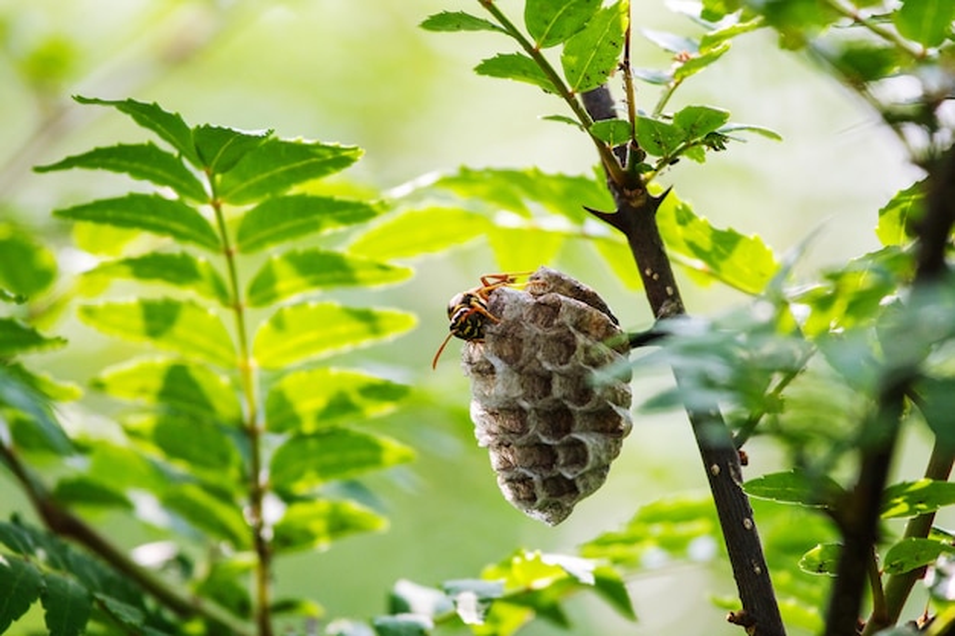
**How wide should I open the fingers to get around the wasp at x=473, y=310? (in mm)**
Best guess: 9 millimeters.

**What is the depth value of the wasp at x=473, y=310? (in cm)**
Around 28.9 centimeters.

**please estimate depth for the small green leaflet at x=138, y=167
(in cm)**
Estimated at 30.0 centimeters.

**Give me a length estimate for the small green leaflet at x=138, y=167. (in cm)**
I'd put the small green leaflet at x=138, y=167 at 2.9 centimeters.

